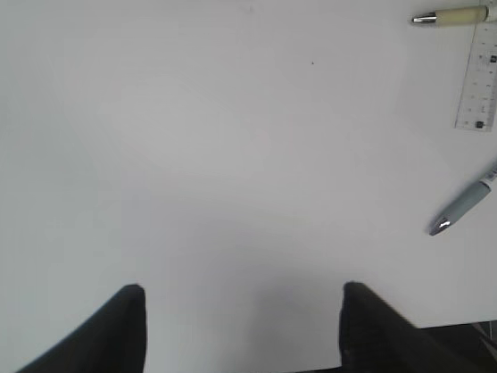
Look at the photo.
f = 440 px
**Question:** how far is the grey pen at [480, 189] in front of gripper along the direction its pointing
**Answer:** 21.7 cm

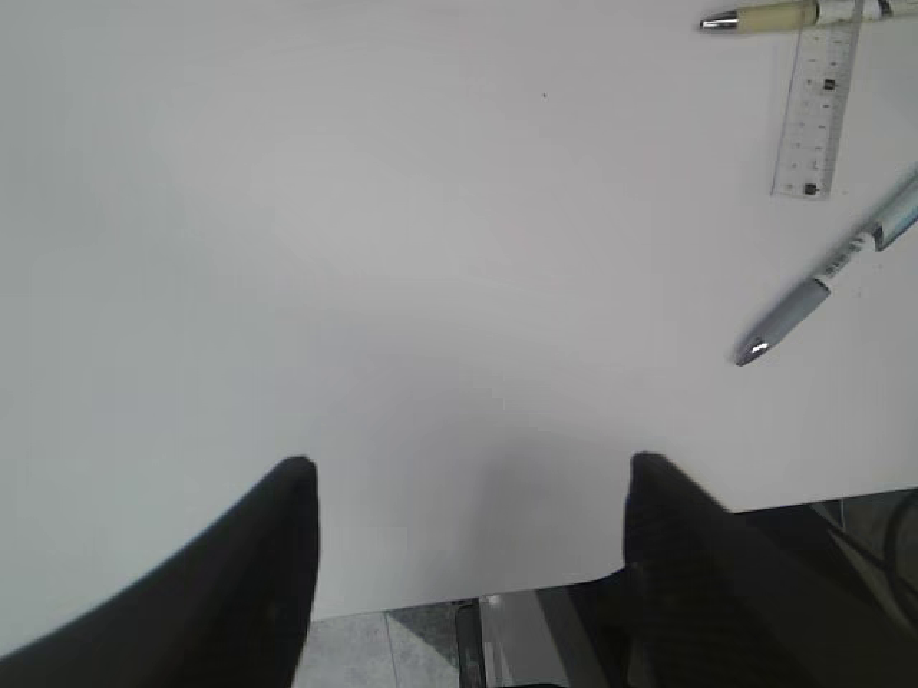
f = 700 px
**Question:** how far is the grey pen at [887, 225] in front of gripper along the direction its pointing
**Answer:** 24.2 cm

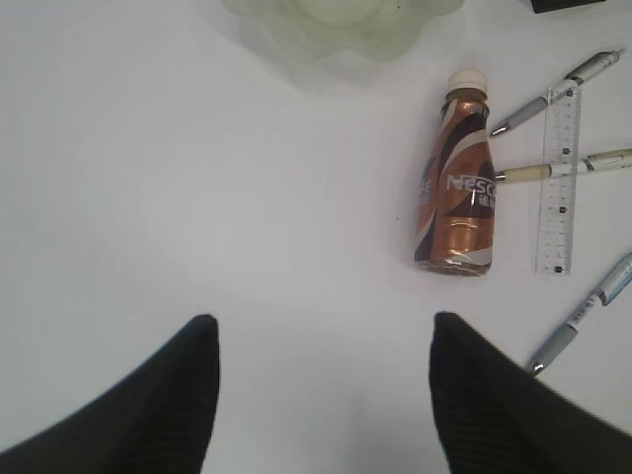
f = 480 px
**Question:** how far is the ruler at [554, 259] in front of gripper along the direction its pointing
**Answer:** 26.7 cm

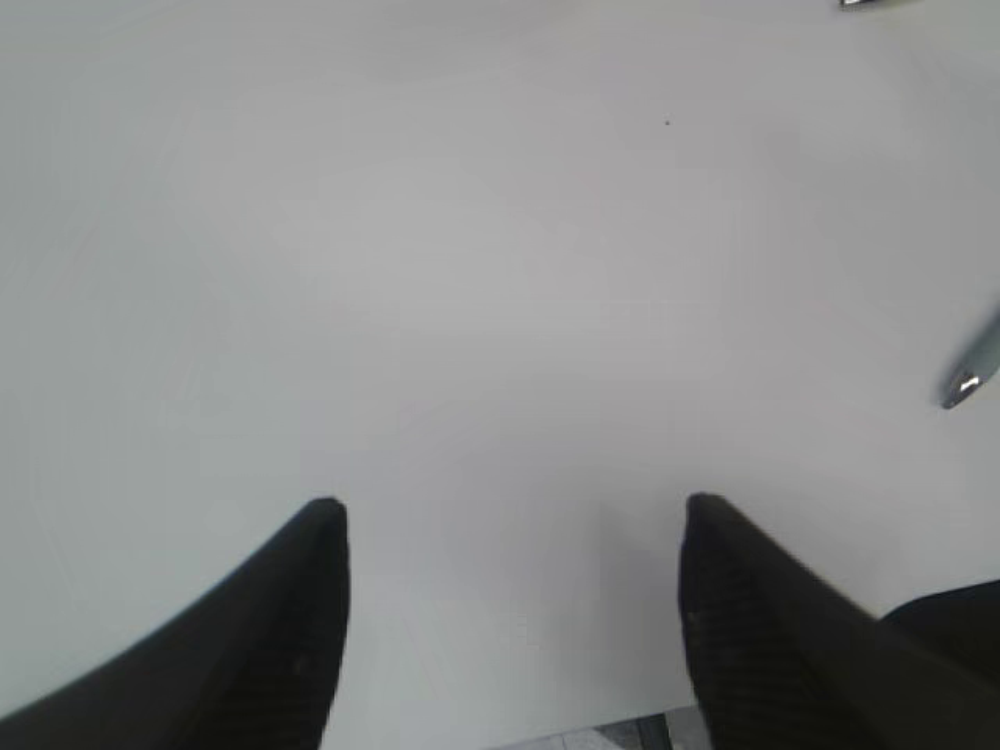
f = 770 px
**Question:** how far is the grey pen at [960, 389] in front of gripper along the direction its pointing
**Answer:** 18.6 cm

